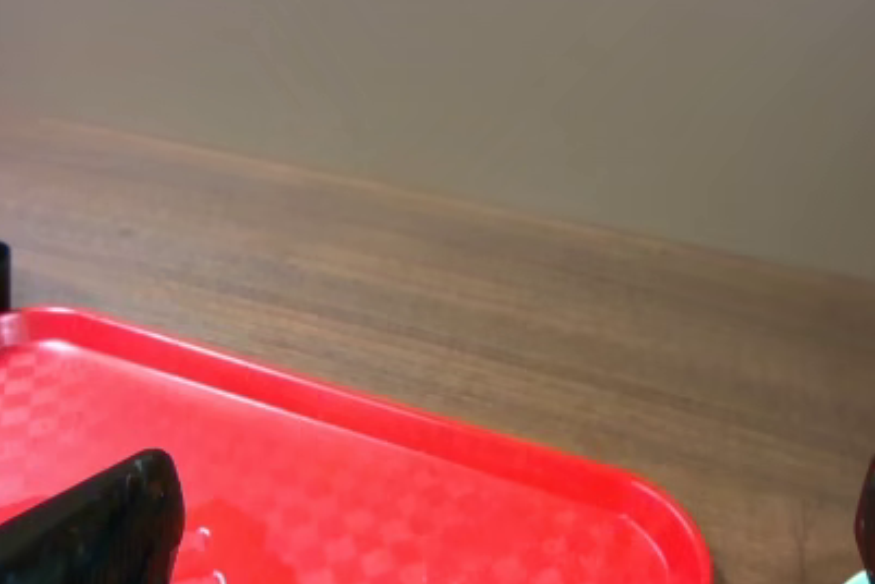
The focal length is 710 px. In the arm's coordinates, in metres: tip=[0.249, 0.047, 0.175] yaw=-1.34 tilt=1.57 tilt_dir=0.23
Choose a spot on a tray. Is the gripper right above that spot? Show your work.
Tray: pixel (379, 513)
Spot straight below the gripper: below the image
Error right in the image ≈ -0.043 m
Error up in the image ≈ 0.165 m
Image right, in the arm's axes = (cos(yaw), sin(yaw)) = (cos(-1.34), sin(-1.34)) = (0.229, -0.973)
Image up, in the arm's axes = (-sin(yaw), cos(yaw)) = (0.973, 0.229)
Move = error right × image right + error up × image up = -0.043 × (0.229, -0.973) + 0.165 × (0.973, 0.229) = (0.151, 0.080) m
New position = tip + move = (0.249, 0.047) + (0.151, 0.080) = (0.400, 0.127) m
Distance to move = √(0.151² + 0.080²) = 0.171 m
Lined up (within 0.02 m)? 0.171 ≥ 0.02, so no
